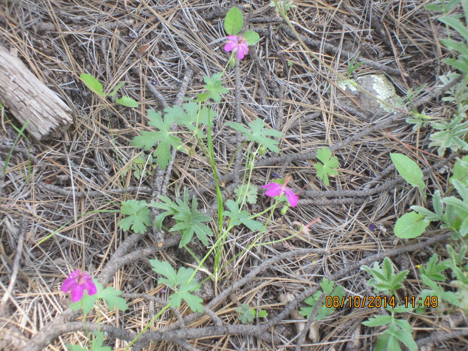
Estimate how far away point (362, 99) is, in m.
0.84
